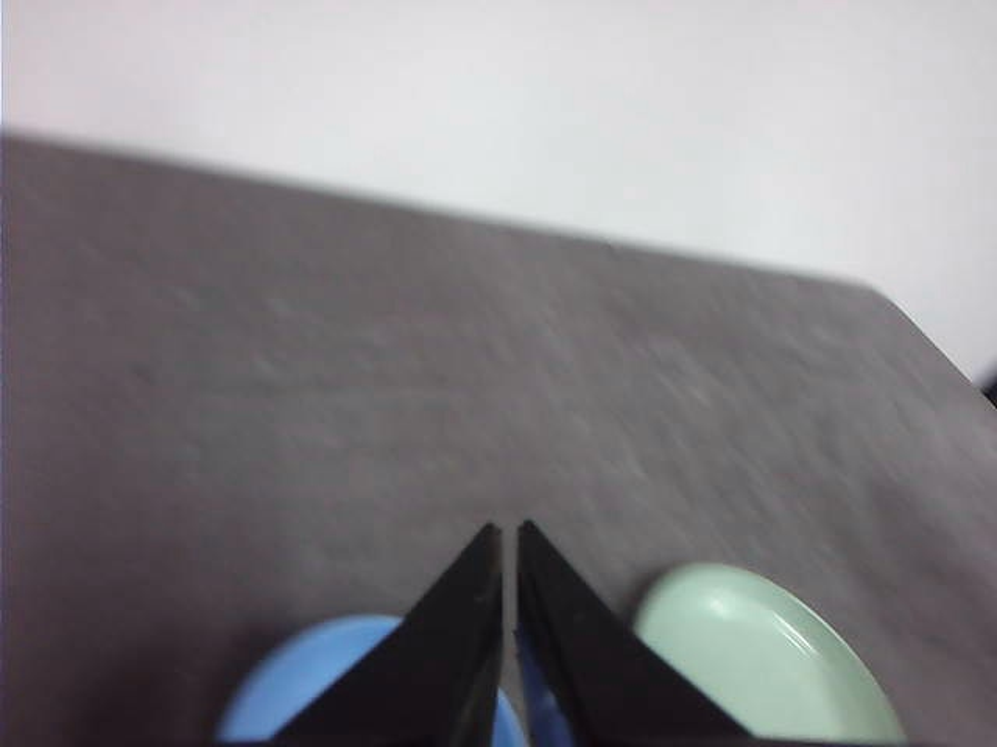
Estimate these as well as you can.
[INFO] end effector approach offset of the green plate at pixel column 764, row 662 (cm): 29
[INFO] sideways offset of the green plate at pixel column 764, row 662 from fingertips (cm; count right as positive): 17
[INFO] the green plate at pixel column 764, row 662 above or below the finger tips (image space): below
